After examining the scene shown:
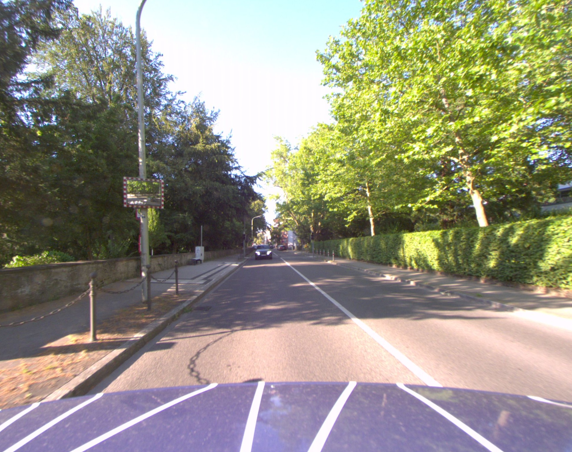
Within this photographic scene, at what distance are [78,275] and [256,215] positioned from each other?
69.8m

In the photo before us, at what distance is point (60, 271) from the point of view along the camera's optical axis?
655 cm

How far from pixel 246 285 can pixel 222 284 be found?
4.01 feet

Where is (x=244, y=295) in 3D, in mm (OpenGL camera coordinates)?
(-1570, -2331, -8704)

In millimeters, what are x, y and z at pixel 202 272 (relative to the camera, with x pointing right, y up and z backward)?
(-4933, -2592, -14316)

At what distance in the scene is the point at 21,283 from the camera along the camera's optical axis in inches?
213

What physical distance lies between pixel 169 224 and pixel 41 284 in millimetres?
18122

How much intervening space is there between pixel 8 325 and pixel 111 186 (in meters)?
8.31

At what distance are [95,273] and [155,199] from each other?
4123mm

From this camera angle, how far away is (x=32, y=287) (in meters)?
5.70

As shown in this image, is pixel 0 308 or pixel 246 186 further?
pixel 246 186

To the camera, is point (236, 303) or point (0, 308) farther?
point (236, 303)

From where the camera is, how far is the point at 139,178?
652 centimetres

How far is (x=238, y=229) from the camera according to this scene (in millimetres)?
46827

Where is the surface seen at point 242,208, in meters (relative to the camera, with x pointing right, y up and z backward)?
(-6.13, 2.16, -33.15)

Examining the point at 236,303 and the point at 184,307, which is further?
the point at 236,303

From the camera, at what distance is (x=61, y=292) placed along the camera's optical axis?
6.59 m

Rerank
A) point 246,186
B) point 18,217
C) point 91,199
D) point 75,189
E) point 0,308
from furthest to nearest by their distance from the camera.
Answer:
point 246,186 > point 91,199 > point 75,189 > point 18,217 > point 0,308

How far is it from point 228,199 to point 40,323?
72.9ft

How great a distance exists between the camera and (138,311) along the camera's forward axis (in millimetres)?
6168

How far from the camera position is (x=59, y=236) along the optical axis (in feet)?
25.9

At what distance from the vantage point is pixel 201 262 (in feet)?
64.6

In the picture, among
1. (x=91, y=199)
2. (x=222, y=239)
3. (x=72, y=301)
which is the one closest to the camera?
(x=72, y=301)
